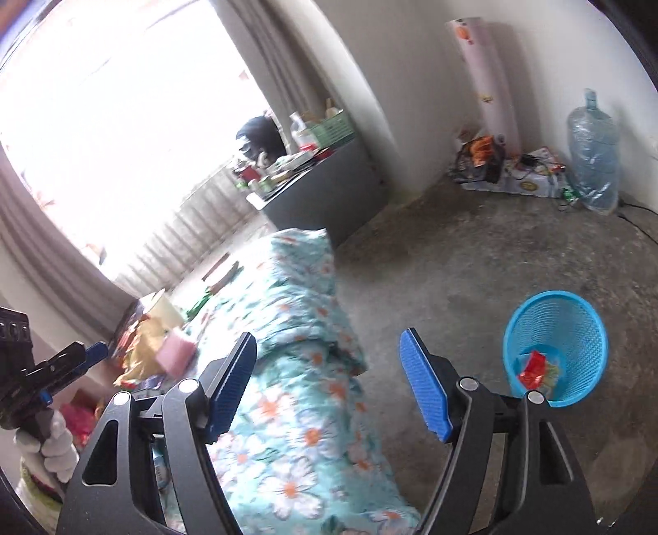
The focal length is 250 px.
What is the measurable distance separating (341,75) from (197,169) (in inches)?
63.68

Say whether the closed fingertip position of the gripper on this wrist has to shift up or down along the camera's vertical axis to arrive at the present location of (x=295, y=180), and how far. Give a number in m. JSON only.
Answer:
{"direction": "up", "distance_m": 0.441}

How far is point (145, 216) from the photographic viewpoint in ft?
6.33

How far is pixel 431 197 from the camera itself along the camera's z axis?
1182 millimetres

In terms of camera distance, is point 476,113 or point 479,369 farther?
point 476,113

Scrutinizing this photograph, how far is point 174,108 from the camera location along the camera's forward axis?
1665 mm

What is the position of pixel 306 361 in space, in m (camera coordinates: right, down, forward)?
(-0.024, 0.109, 0.298)

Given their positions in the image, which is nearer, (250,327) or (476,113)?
(250,327)

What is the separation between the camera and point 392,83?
35.55 inches

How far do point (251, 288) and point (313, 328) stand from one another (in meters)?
0.14

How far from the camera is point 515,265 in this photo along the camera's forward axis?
69.3 cm

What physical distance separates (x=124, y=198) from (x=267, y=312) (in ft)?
7.93

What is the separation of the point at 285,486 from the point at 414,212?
1.21 meters

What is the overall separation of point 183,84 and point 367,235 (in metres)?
2.21

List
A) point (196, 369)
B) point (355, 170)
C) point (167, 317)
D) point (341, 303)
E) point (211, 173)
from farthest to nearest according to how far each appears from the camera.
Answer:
point (211, 173) > point (355, 170) > point (341, 303) > point (167, 317) > point (196, 369)

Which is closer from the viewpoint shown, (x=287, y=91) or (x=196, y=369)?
(x=196, y=369)

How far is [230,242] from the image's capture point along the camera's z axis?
224.7 cm

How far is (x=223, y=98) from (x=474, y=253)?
7.674 feet

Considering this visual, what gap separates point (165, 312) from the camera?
473 mm

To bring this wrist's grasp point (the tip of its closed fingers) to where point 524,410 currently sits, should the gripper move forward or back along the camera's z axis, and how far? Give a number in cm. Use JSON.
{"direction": "back", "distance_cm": 7.7}

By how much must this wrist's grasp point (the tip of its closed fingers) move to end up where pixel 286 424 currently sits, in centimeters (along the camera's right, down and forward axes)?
(-4.2, 11.8, 9.3)

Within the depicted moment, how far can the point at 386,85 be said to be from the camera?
90.2 centimetres

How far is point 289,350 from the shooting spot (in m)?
0.30

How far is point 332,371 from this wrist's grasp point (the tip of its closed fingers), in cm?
21.5

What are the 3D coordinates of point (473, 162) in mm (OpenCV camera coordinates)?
(626, -468, 878)

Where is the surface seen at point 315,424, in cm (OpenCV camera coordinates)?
(-1.1, 15.0, 21.9)

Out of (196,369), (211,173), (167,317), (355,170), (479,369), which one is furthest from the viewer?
(211,173)
